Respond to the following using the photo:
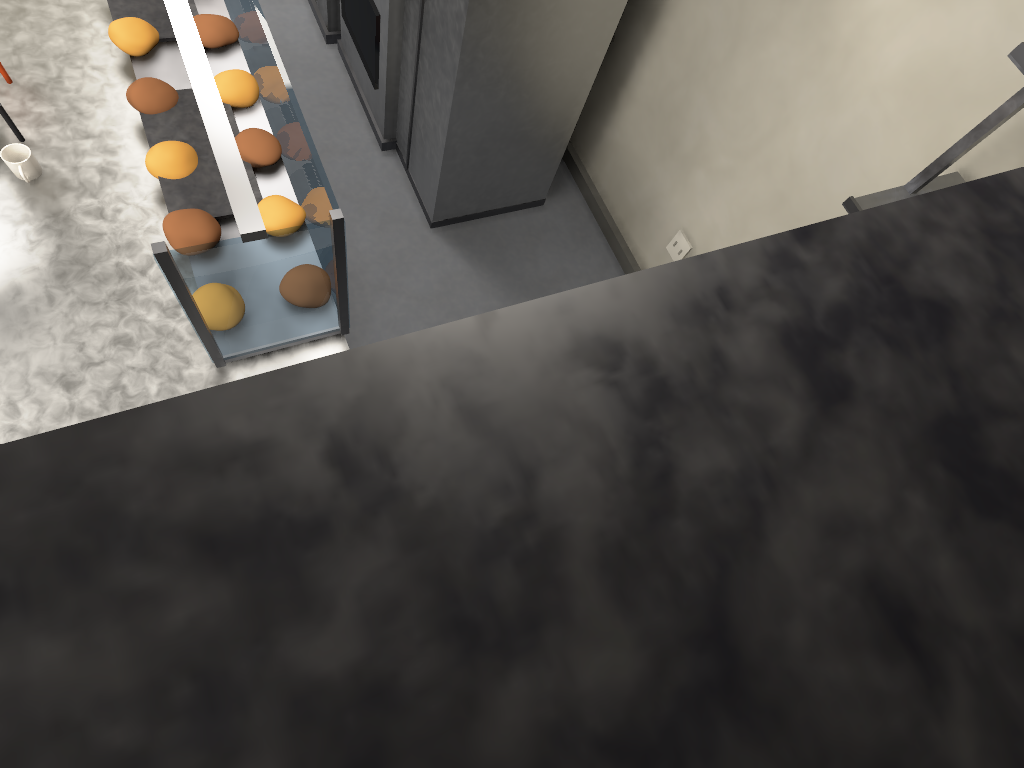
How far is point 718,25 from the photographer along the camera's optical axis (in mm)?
2698

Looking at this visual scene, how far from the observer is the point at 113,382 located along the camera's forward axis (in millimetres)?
1899

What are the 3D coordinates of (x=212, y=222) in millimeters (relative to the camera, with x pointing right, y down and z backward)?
(-1063, -573, -2071)

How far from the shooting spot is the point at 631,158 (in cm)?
353.2

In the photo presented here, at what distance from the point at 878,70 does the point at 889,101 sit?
0.12m

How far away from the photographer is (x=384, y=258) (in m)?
3.42

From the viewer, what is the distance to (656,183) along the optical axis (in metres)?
3.40

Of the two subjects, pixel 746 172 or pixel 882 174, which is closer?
pixel 882 174

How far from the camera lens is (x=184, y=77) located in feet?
7.69

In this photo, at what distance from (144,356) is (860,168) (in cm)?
273.2

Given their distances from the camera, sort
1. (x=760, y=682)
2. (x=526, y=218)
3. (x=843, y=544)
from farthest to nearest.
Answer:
(x=526, y=218), (x=843, y=544), (x=760, y=682)

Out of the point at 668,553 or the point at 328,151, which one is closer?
the point at 668,553

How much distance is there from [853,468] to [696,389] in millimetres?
89

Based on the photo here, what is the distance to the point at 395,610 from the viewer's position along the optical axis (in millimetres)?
220

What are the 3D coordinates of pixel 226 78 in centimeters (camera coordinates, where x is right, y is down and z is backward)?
(-112.6, -120.5, -230.3)

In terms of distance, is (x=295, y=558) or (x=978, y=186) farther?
(x=978, y=186)

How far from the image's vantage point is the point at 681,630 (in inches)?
9.53

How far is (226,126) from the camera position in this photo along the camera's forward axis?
1528 millimetres

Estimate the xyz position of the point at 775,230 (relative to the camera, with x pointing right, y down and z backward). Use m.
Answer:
(1.239, -0.722, -2.745)

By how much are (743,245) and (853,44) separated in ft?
8.15

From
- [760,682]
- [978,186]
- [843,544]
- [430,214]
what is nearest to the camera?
[760,682]

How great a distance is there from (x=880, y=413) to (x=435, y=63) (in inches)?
116.15

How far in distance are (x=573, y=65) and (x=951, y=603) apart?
9.957 feet
